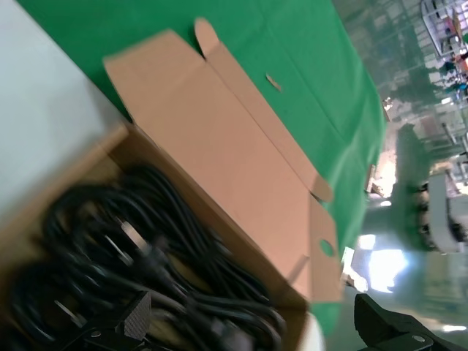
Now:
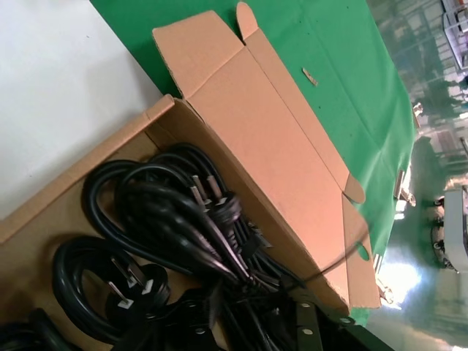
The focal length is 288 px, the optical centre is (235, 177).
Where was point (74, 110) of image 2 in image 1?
[35, 139]
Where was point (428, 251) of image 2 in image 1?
[415, 236]
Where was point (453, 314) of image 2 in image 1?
[442, 294]
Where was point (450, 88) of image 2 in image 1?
[430, 75]
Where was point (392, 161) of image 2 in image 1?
[362, 156]
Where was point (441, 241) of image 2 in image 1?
[426, 225]
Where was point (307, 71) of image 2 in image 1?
[271, 77]
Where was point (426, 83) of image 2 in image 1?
[407, 71]
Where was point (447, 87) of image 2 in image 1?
[428, 74]
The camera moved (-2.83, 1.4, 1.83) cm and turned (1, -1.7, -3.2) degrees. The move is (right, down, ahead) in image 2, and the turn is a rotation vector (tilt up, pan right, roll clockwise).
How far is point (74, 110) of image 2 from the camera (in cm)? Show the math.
Same point in image 1: (35, 139)
Lens distortion: small
Corrected for the turn = (35, 139) rotated by (-1, 1.7, 3.2) degrees = (50, 134)
Parallax in x = 50 - 74 = -24 px
Pixels from centre = 50 - 235 = -185 px
Depth = (focal length · move right - pixels from centre · move ahead) / parallax = (288 · (-2.83) - (-185) · 1.83) / (-24) = (-815.04 - (-338.55)) / (-24) = -476.49 / (-24) = 19.9 cm
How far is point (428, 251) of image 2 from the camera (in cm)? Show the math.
Same point in image 1: (415, 236)
Lens distortion: small
Corrected for the turn = (415, 236) rotated by (-1, 1.7, 3.2) degrees = (424, 253)
Parallax in x = 424 - 428 = -4 px, too small to triangulate
Estimated depth ≈ 283.4 cm
